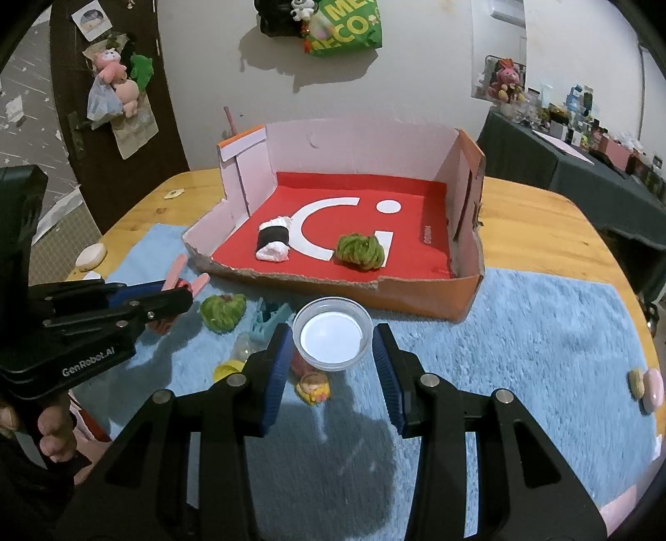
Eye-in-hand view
In real life, the green fuzzy yarn ball located at (x=361, y=250) is about 4.5cm long.
Comparing the green fuzzy yarn ball located at (x=361, y=250) and the light blue towel, the more distant object is the green fuzzy yarn ball.
distance from the box located at (x=410, y=183) to the green fuzzy yarn ball located at (x=361, y=250) is roughly 16.0cm
The estimated width of the green fuzzy yarn ball located at (x=361, y=250) is 2.8cm.
